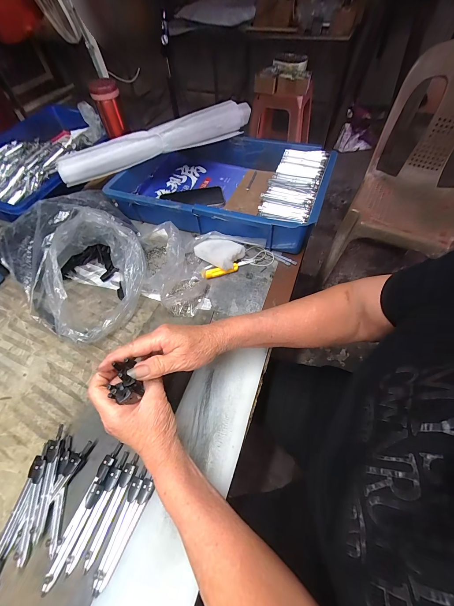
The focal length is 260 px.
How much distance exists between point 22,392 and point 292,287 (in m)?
0.446

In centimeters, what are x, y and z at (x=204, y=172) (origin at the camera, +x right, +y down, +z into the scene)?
(-5.8, -33.6, 67.0)

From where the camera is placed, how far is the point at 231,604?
0.197m

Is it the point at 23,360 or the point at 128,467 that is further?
the point at 23,360

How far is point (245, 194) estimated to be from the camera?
58.3 cm

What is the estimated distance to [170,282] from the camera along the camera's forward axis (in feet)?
1.501

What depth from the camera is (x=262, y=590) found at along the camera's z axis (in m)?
0.200

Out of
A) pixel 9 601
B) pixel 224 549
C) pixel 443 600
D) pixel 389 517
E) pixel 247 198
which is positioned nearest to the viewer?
pixel 443 600

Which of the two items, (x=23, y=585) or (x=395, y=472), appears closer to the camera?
(x=395, y=472)

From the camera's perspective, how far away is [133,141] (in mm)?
533

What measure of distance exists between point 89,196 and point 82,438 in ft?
1.463

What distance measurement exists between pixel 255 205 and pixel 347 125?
1.390m

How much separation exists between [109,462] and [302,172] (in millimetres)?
597

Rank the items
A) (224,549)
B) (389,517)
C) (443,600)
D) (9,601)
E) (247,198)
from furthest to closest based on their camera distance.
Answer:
(247,198), (9,601), (224,549), (389,517), (443,600)

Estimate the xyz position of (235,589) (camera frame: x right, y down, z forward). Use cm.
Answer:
(0.6, 22.1, 20.1)

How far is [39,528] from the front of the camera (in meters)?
0.284

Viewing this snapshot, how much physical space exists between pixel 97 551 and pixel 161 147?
25.75 inches

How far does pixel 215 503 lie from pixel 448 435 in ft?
0.670

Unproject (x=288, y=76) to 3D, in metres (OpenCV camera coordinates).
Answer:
(0.288, -1.054, 1.211)

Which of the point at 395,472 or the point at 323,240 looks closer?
the point at 395,472

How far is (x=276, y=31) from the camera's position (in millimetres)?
1053

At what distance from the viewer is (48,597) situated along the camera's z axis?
0.259m

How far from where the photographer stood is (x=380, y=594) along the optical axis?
0.169 meters
